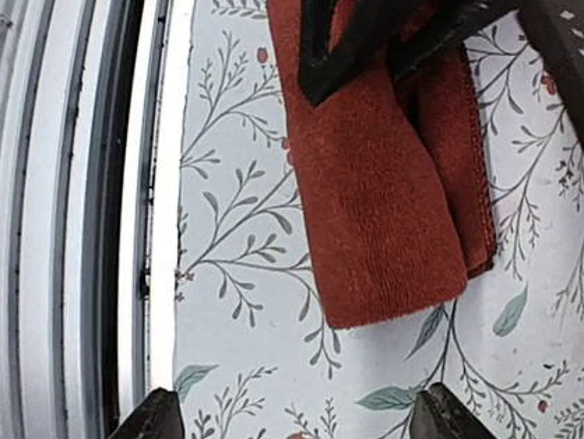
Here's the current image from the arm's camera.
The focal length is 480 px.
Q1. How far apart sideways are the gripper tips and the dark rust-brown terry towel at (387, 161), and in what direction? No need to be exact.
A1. right 0.03 metres

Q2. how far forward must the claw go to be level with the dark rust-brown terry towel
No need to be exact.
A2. 0.09 metres

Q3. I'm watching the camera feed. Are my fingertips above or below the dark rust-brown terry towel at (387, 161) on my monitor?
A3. below

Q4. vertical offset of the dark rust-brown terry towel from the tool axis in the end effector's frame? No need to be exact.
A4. up 0.02 metres

